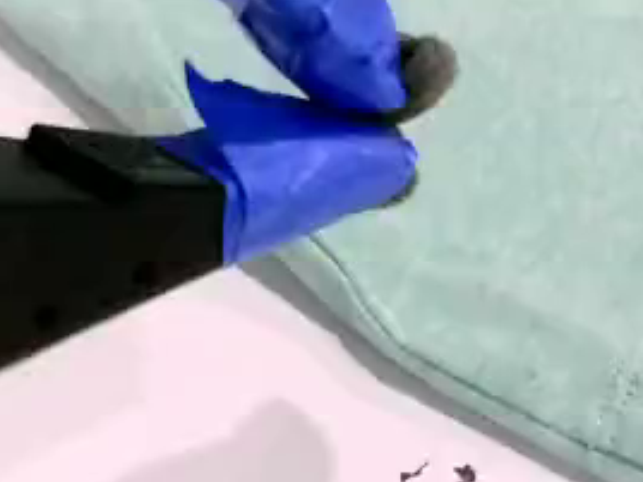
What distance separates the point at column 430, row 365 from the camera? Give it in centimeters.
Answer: 15.5 centimeters
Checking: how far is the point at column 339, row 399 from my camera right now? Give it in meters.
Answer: 0.153 meters
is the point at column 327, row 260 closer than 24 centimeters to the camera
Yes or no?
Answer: yes
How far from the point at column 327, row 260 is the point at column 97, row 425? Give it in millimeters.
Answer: 40 millimeters
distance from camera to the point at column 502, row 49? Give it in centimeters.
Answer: 19.4 centimeters
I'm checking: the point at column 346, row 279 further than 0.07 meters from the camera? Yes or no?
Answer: yes
